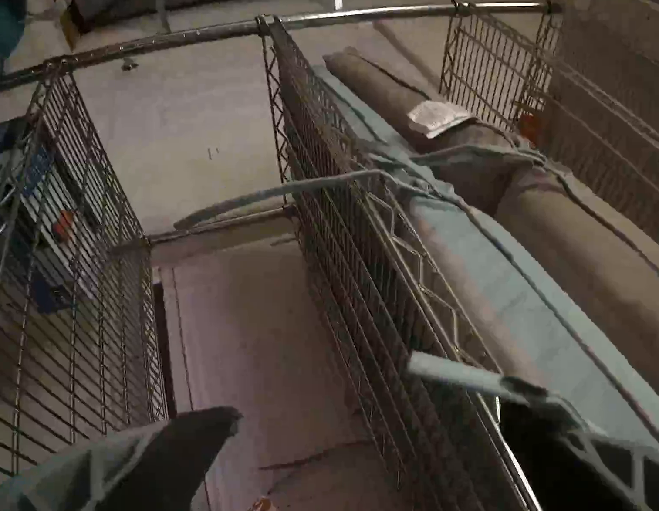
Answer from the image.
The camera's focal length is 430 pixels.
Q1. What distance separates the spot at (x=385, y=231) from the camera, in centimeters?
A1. It's about 37.3 centimeters away.

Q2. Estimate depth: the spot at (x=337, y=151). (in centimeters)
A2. Depth: 47.1 centimeters.

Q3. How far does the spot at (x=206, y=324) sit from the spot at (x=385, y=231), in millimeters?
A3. That's roughly 783 millimeters.

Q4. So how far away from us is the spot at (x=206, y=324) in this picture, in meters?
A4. Looks like 1.045 meters.

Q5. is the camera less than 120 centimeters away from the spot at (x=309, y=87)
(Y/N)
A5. Y.

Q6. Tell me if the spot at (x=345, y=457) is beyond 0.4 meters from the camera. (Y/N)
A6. Y.

